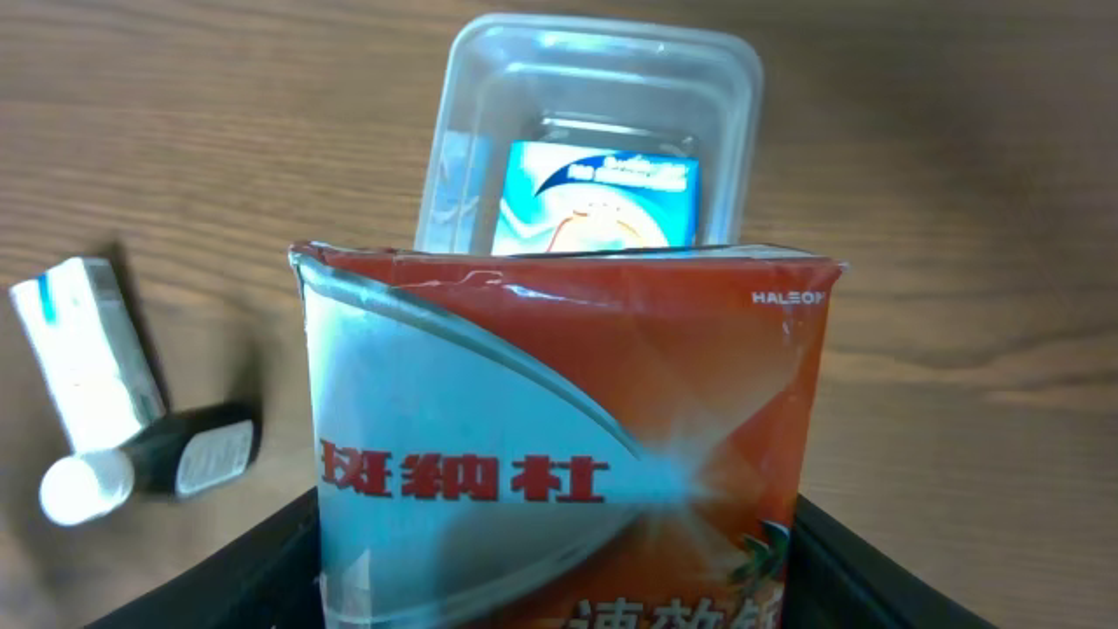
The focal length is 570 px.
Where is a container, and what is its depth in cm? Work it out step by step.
Pixel: (577, 81)
Edges: (435, 130), (752, 149)
Apparent size = √((752 - 435)² + (149 - 130)²) = 318 px
Real size ≈ 13.3 cm
Depth = focal length · real size / apparent size = 570 · 13.3 / 318 = 23.8 cm
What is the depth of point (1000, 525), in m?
0.29
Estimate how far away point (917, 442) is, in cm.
30.0
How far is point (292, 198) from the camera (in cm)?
36.7
